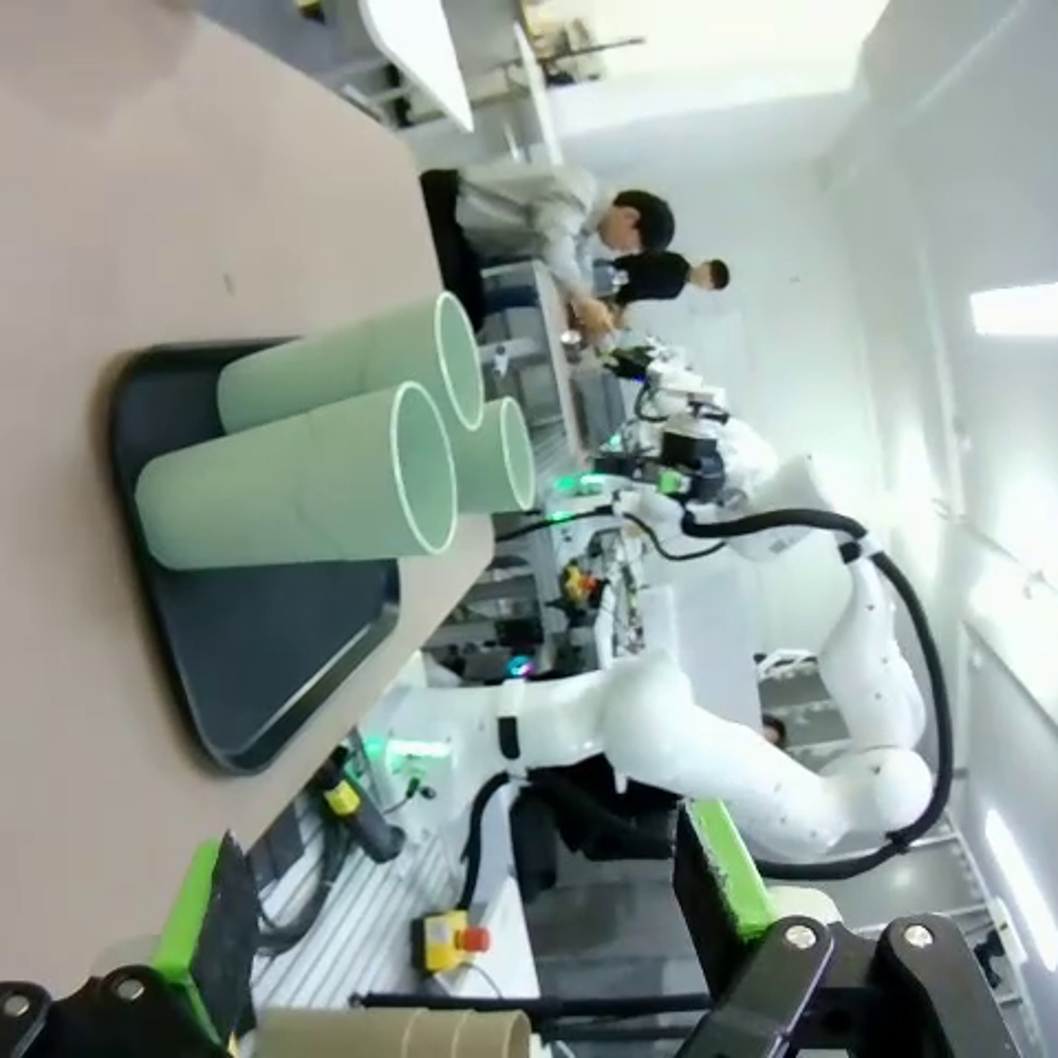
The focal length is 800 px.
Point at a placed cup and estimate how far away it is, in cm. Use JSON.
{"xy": [349, 479], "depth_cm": 36.1}
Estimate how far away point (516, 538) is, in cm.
237.2
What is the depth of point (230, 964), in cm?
11.2
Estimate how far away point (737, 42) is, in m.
3.691
